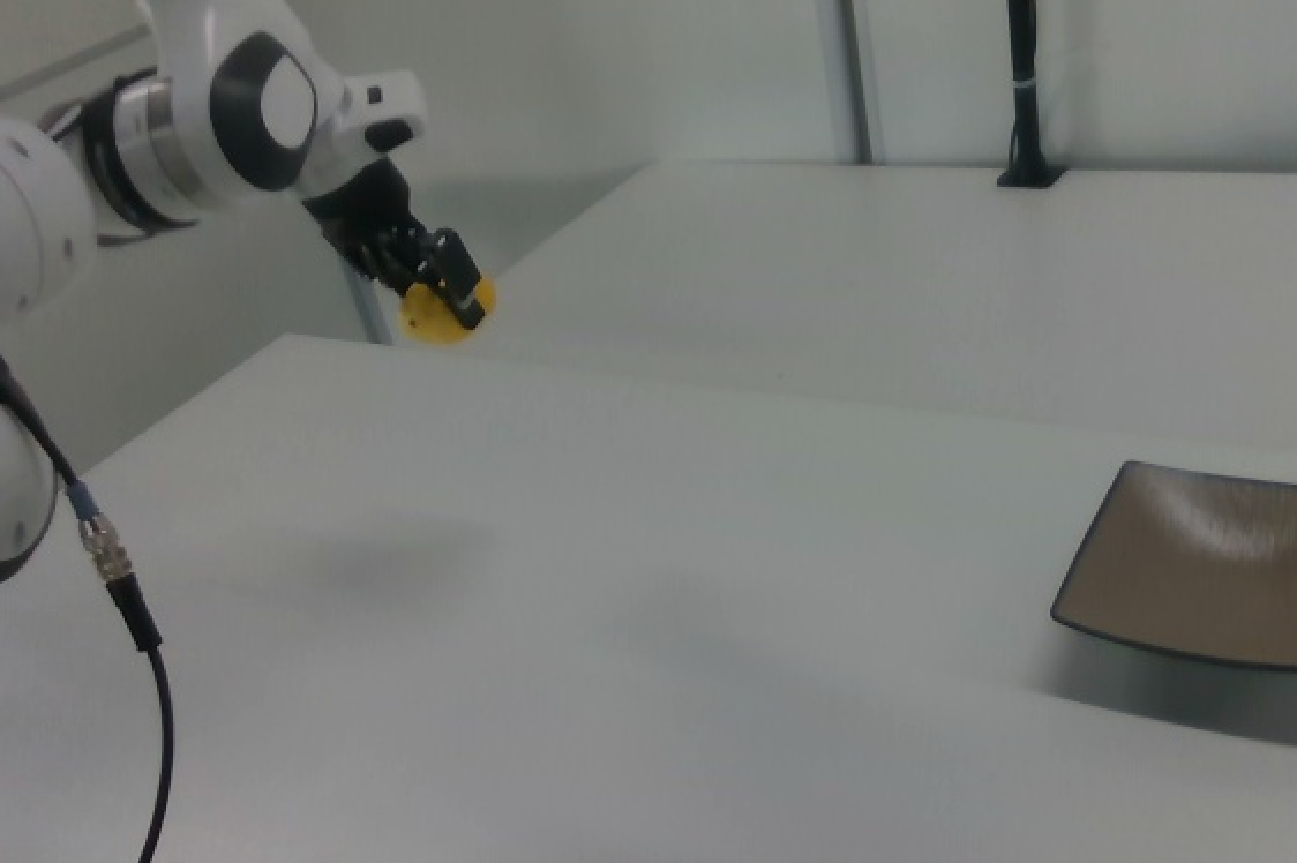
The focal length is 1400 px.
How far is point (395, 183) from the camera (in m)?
1.074
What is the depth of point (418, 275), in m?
1.115
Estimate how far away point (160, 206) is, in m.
0.922
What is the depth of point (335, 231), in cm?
107.2
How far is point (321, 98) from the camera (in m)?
0.996
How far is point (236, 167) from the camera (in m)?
0.896
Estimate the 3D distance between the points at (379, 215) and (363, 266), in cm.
11.3
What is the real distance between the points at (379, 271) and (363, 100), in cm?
16.3
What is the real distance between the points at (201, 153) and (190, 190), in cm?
3.2
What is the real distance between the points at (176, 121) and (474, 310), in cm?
31.5
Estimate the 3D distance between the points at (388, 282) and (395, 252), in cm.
6.8
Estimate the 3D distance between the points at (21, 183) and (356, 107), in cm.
36.0
